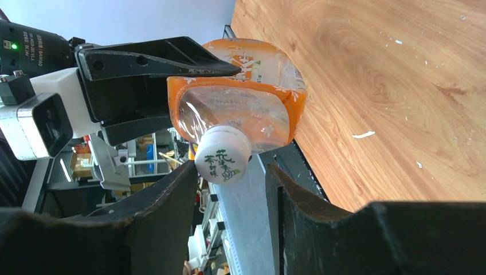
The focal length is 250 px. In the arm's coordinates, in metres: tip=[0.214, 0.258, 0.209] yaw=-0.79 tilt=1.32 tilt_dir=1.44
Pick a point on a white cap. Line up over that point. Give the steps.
White cap: at (223, 153)
Going straight down, the gripper lands at: (432, 154)
Error right in the picture ≈ 0.016 m (as if seen from straight overhead; perspective puts the point's pixel left of the landing spot)
Error up in the picture ≈ 0.009 m
Picture right, in the arm's axes = (cos(yaw), sin(yaw)) = (cos(-0.79), sin(-0.79)) = (0.704, -0.710)
Picture up, in the arm's axes = (-sin(yaw), cos(yaw)) = (0.710, 0.704)
Move = error right × picture right + error up × picture up = 0.016 × (0.704, -0.710) + 0.009 × (0.710, 0.704) = (0.018, -0.005) m
Goal = tip + move = (0.214, 0.258) + (0.018, -0.005) = (0.232, 0.253) m
Length of the move = √(0.018² + (-0.005)²) = 0.019 m
Lined up before the move (within 0.02 m)? 0.019 < 0.02, so yes
